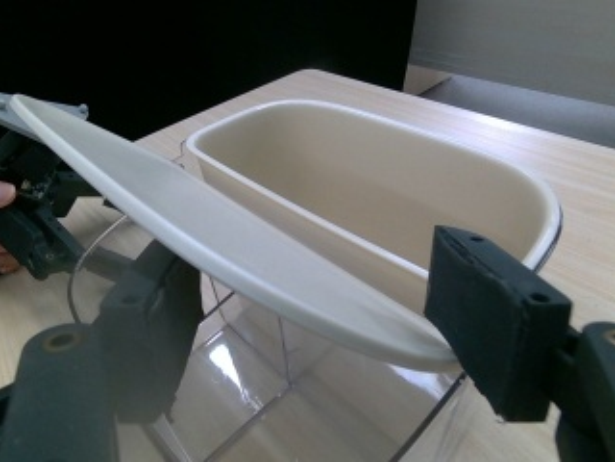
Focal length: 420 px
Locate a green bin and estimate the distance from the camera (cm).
no green bin in view
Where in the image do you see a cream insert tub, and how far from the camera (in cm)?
(373, 183), 22.1 centimetres
